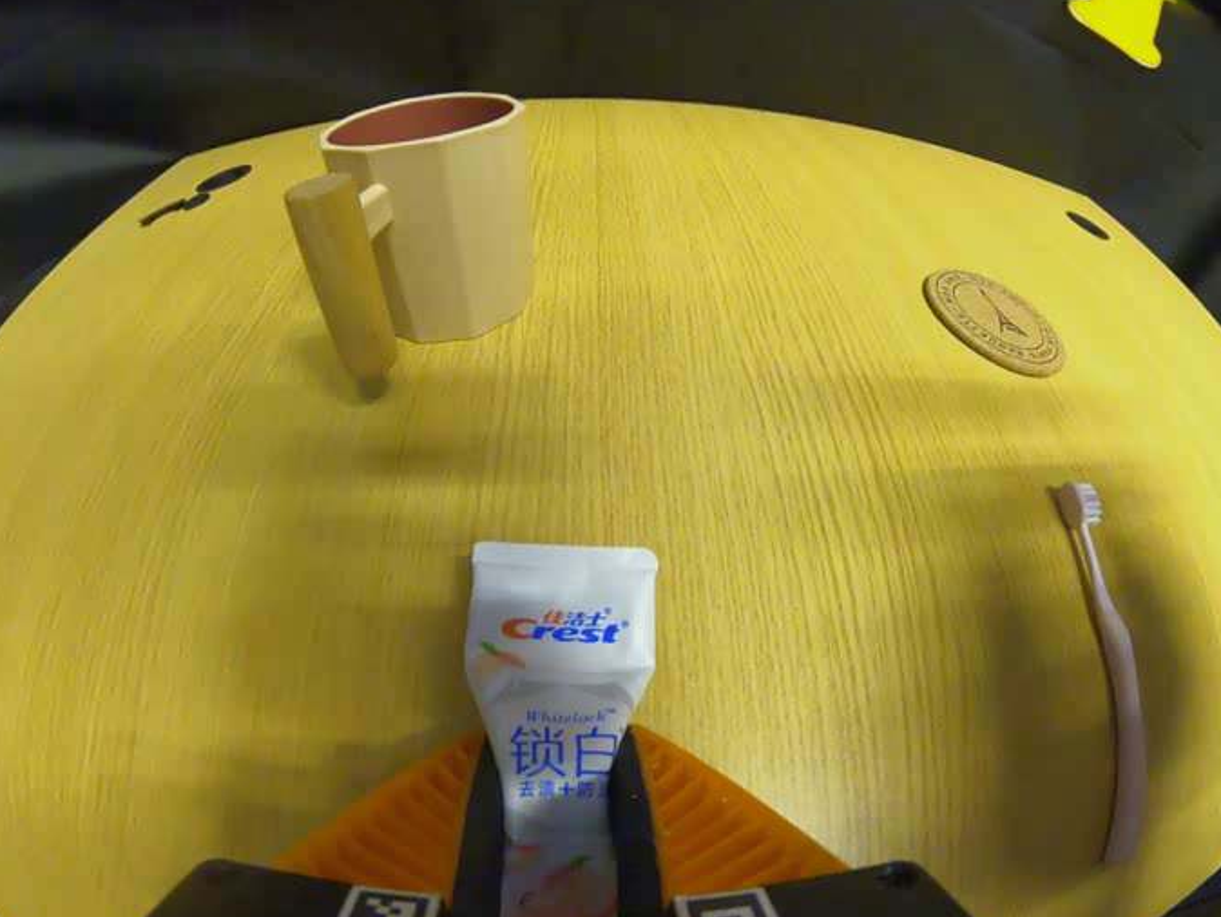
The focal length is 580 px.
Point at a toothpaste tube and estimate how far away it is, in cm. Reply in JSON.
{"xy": [564, 626], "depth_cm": 13.5}
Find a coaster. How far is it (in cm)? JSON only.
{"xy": [982, 314], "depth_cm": 24.0}
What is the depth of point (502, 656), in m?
0.131
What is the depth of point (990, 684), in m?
0.143
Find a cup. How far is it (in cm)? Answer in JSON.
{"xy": [412, 218], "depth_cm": 17.8}
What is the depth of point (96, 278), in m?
0.300
